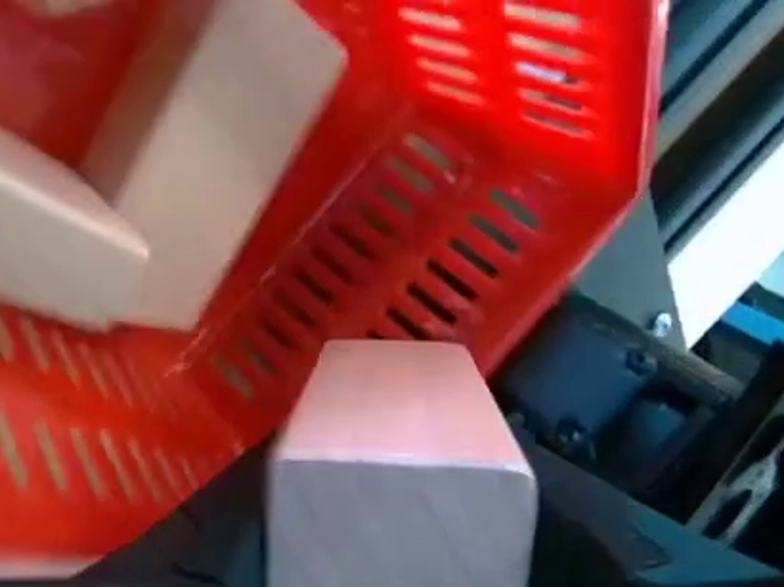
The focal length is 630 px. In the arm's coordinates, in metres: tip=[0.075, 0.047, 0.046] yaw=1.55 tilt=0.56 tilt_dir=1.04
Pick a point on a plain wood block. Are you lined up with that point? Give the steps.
Plain wood block: pixel (398, 469)
Where the gripper would land: (249, 281)
Gap right in the image ≈ -0.016 m (as if seen from straight overhead; perspective puts the point's pixel right of the landing spot)
Gap up in the image ≈ 0.025 m (as if seen from straight overhead; perspective puts the point's pixel below the landing spot)
Image right, in the arm's axes = (cos(yaw), sin(yaw)) = (cos(1.55), sin(1.55)) = (0.021, 1.000)
Image up, in the arm's axes = (-sin(yaw), cos(yaw)) = (-1.000, 0.021)
Move = gap right × image right + gap up × image up = -0.016 × (0.021, 1.000) + 0.025 × (-1.000, 0.021) = (-0.025, -0.015) m
Goal = tip + move = (0.075, 0.047) + (-0.025, -0.015) = (0.050, 0.032) m
Distance to move = √((-0.025)² + (-0.015)²) = 0.029 m
Lined up (within 0.02 m)? 0.029 ≥ 0.02, so no
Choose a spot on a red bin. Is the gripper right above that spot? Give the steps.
Red bin: pixel (285, 213)
Where the gripper would land: (249, 281)
Gap right in the image ≈ 0.011 m
Gap up in the image ≈ 0.016 m
Image right, in the arm's axes = (cos(yaw), sin(yaw)) = (cos(1.55), sin(1.55)) = (0.021, 1.000)
Image up, in the arm's axes = (-sin(yaw), cos(yaw)) = (-1.000, 0.021)
Move = gap right × image right + gap up × image up = 0.011 × (0.021, 1.000) + 0.016 × (-1.000, 0.021) = (-0.016, 0.011) m
Goal = tip + move = (0.075, 0.047) + (-0.016, 0.011) = (0.059, 0.058) m
Distance to move = √((-0.016)² + 0.011²) = 0.019 m
Lined up (within 0.02 m)? 0.019 < 0.02, so yes
